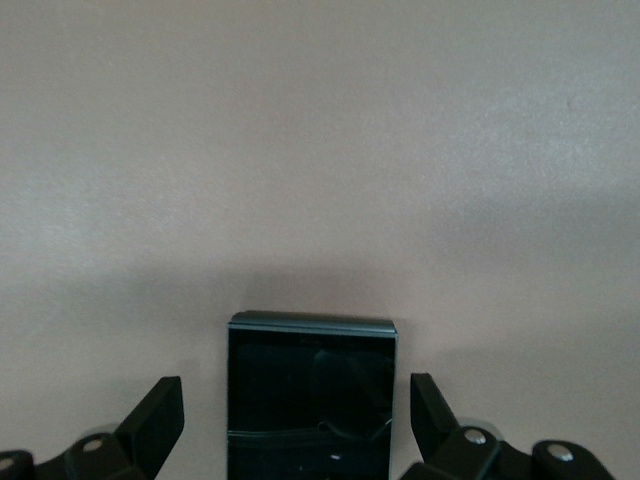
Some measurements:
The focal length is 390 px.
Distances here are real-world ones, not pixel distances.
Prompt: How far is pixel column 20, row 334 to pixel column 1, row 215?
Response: 5.8 cm.

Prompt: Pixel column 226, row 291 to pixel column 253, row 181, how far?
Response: 5.2 cm.

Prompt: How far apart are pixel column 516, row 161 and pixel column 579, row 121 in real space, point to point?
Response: 3.0 cm.

